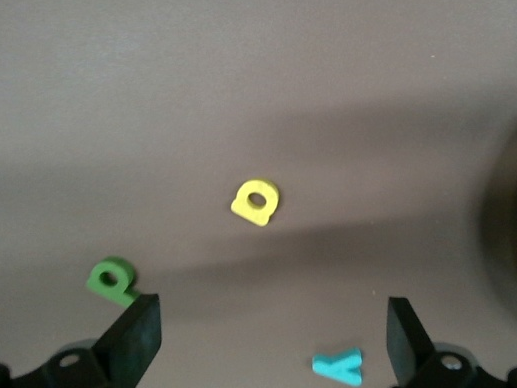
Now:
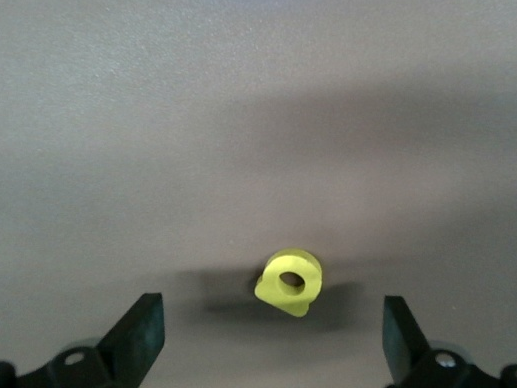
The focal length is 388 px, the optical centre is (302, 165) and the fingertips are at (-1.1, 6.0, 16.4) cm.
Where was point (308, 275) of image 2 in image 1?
[268, 195]
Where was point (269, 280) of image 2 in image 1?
[241, 198]
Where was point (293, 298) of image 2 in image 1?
[258, 212]
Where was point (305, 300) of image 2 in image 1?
[266, 214]
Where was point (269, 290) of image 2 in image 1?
[241, 206]
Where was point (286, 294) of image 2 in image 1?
[253, 209]
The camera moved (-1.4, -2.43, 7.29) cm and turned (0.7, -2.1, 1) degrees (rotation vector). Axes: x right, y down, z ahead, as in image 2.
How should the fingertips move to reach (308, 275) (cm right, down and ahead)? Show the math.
In image 1: (268, 195)
Lens distortion: small
Without the rotation = (268, 195) rotated by (-0.7, 2.1, -1) degrees = (283, 200)
Shift in y = 200 - 275 = -75 px
Pixels from centre = 200 - 165 = 35 px
Depth = (focal length * move down - pixels from centre * move ahead) / shift = (388 * (-2.43) - 35 * 7.29) / (-75) = (-942.84 - 255.15) / (-75) = -1197.99 / (-75) = 16.0 cm
Right of the camera = (x - centre x) * depth / focal length = (308 - 302) * 16.0 / 388 = 0.2 cm
Down from the camera = (y - centre y) * depth / focal length = (275 - 165) * 16.0 / 388 = 4.5 cm
Offset = (right, down, depth) - fingertips = (0.2, 4.5, 16.0) - (-1.1, 6.0, 16.4) = (1.3, -1.5, -0.4) cm
Would closing now pinch that exact spot? maybe
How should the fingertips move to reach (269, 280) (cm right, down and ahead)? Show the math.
In image 1: (241, 198)
Lens distortion: small
Without the rotation = (241, 198) rotated by (-0.7, 2.1, -1) degrees = (256, 204)
Shift in y = 204 - 280 = -76 px
Pixels from centre = 204 - 165 = 39 px
Depth = (focal length * move down - pixels from centre * move ahead) / shift = (388 * (-2.43) - 39 * 7.29) / (-76) = (-942.84 - 284.31) / (-76) = -1227.15 / (-76) = 16.1 cm
Right of the camera = (x - centre x) * depth / focal length = (269 - 302) * 16.1 / 388 = -1.4 cm
Down from the camera = (y - centre y) * depth / focal length = (280 - 165) * 16.1 / 388 = 4.8 cm
Offset = (right, down, depth) - fingertips = (-1.4, 4.8, 16.1) - (-1.1, 6.0, 16.4) = (-0.3, -1.2, -0.3) cm
Would closing now pinch that exact spot? maybe
